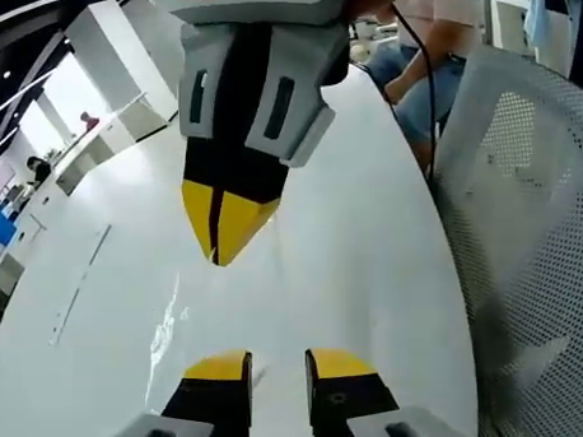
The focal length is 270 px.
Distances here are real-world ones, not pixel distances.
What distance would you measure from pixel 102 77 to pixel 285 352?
426.6 cm

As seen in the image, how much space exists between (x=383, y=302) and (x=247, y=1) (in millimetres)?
223

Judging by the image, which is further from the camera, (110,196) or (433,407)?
(110,196)

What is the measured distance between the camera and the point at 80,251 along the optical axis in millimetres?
467

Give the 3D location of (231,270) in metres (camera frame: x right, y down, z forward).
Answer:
(-0.067, 0.058, 0.289)

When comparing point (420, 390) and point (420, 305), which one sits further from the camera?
point (420, 305)

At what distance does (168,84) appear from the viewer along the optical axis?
12.315ft

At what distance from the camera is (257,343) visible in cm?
22.1

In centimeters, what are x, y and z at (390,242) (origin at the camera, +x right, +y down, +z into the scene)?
(9.6, 2.3, 24.7)

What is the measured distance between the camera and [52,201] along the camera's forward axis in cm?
158.2

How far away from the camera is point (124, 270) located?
0.359m

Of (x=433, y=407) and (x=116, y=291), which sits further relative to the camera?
(x=116, y=291)

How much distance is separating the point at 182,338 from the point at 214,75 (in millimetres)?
250

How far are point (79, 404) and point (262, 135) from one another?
0.404m

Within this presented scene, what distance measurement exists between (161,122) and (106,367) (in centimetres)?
361.7

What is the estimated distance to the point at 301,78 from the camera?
4.04 inches

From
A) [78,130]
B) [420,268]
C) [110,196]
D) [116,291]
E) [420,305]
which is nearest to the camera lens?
[420,305]

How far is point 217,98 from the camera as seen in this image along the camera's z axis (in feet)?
0.387

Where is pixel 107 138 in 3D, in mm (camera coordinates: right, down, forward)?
(-2075, -929, 2416)

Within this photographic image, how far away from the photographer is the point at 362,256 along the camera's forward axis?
0.248 m

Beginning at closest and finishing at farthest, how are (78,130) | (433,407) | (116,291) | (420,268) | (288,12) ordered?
(288,12) → (433,407) → (420,268) → (116,291) → (78,130)

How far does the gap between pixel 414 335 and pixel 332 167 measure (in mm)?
238

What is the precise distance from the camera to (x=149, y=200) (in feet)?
1.581
